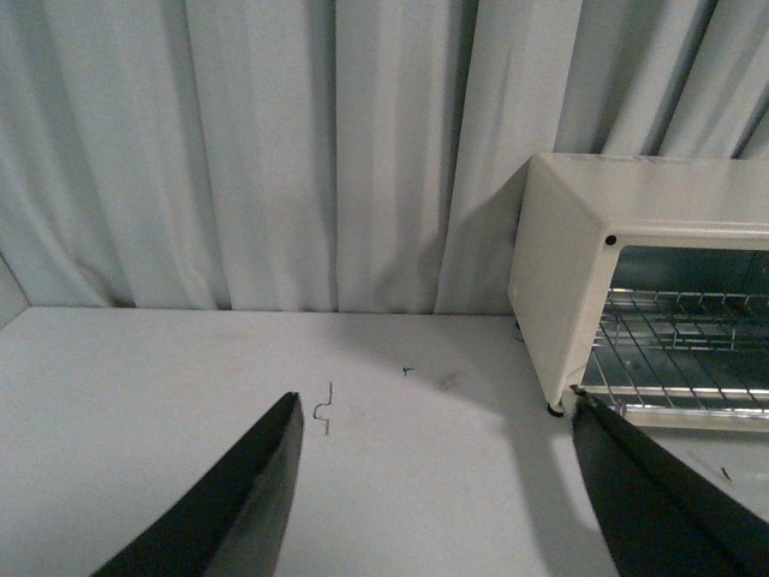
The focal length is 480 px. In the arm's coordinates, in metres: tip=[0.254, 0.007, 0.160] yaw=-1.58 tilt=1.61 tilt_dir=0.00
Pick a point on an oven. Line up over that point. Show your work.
Oven: at (565, 266)
Going straight down, the gripper lands: below the image
Error right in the image ≈ 0.144 m
Error up in the image ≈ 0.281 m
Image right, in the arm's axes = (cos(yaw), sin(yaw)) = (cos(-1.58), sin(-1.58)) = (-0.009, -1.000)
Image up, in the arm's axes = (-sin(yaw), cos(yaw)) = (1.000, -0.009)
Move = error right * image right + error up * image up = 0.144 * (-0.009, -1.000) + 0.281 * (1.000, -0.009) = (0.280, -0.147) m
New position = tip + move = (0.254, 0.007) + (0.280, -0.147) = (0.534, -0.140) m
Length of the move = sqrt(0.280^2 + (-0.147)^2) = 0.316 m
Already lined up (within 0.02 m)? 0.316 >= 0.02, so no
